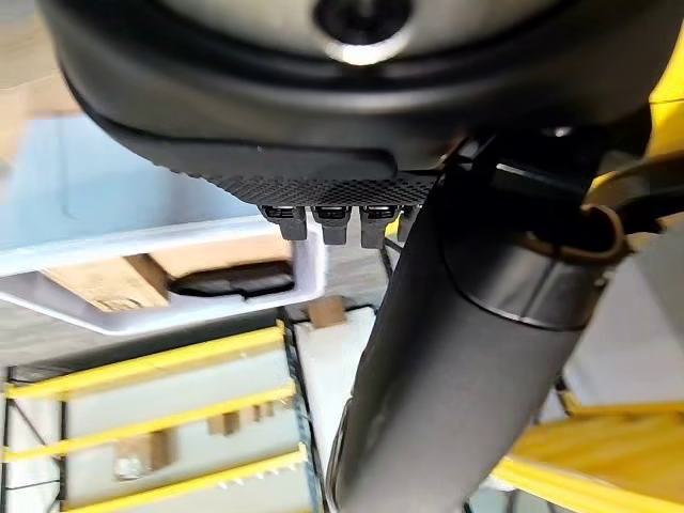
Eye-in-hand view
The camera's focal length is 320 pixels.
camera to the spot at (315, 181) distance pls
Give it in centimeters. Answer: 7.3
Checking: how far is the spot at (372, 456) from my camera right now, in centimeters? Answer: 7.8
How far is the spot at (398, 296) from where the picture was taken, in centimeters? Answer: 6.7
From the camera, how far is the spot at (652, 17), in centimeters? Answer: 4.1
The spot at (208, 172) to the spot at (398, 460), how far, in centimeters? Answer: 7.6
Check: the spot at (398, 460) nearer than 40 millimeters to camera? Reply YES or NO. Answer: NO.
